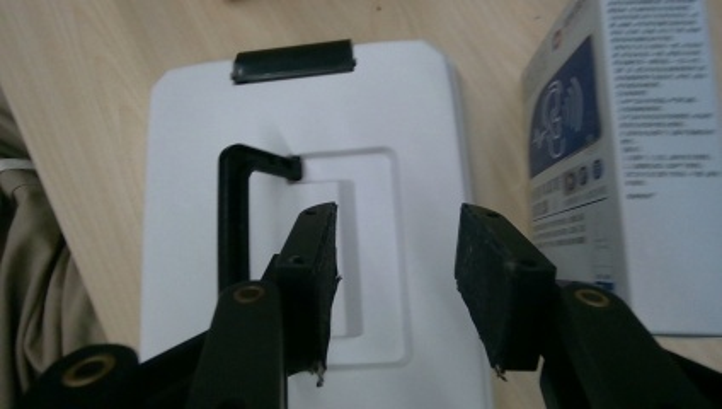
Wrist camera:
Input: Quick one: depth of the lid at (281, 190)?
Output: ~0.196 m.
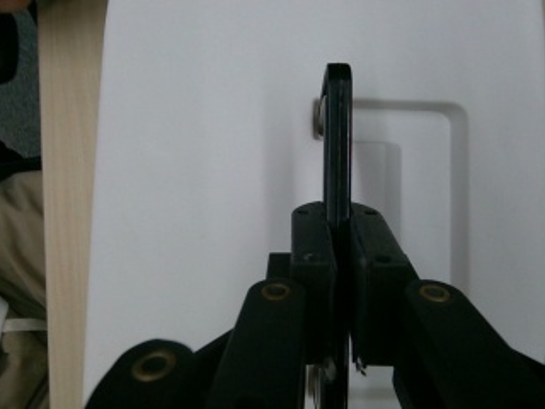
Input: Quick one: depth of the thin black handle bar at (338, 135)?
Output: ~0.094 m.
